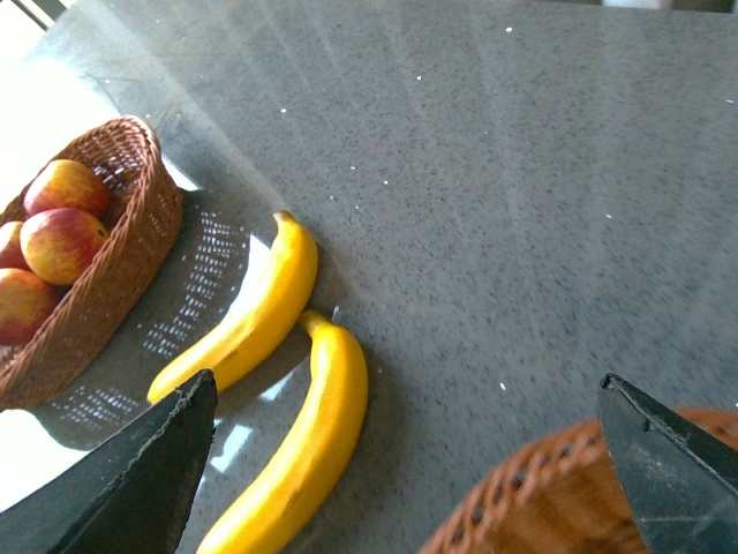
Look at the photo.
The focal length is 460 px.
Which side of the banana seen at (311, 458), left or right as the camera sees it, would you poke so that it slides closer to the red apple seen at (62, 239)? Right
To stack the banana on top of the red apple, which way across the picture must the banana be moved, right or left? Left
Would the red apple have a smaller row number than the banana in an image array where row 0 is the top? Yes
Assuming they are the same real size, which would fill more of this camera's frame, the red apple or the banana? The banana
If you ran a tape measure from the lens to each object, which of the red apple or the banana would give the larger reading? The red apple
